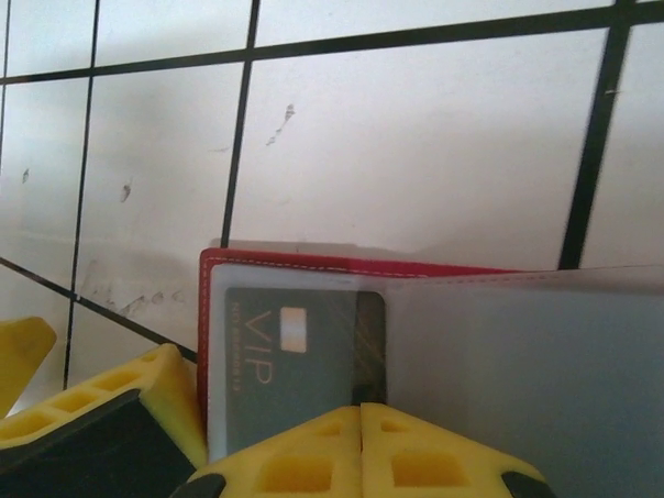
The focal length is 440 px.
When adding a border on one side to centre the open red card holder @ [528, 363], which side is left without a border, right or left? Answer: left
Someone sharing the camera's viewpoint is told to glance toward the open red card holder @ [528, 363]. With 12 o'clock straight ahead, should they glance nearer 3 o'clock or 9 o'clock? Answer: 3 o'clock
